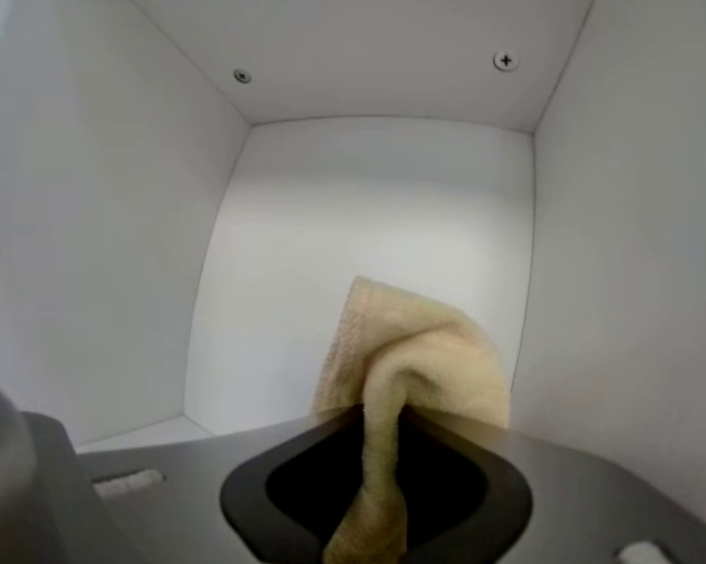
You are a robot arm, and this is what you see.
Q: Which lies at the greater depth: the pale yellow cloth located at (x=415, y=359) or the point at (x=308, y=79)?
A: the point at (x=308, y=79)
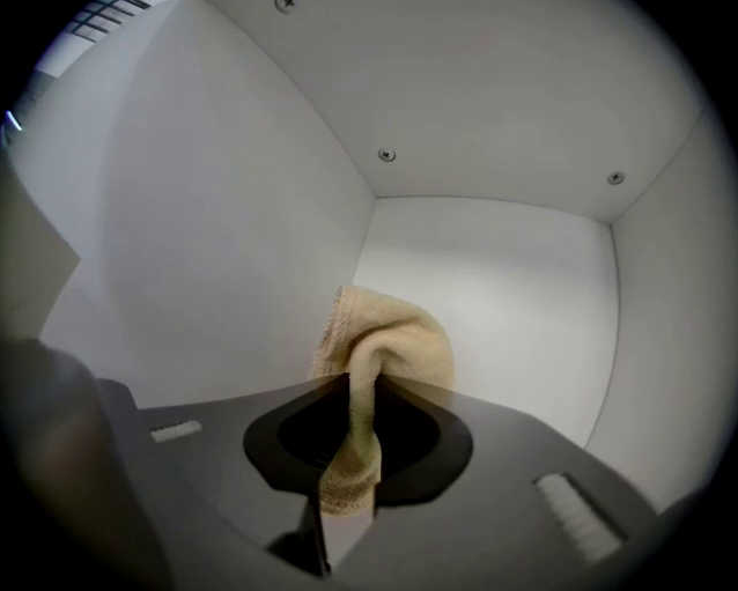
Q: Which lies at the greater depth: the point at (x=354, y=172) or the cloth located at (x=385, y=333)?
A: the point at (x=354, y=172)
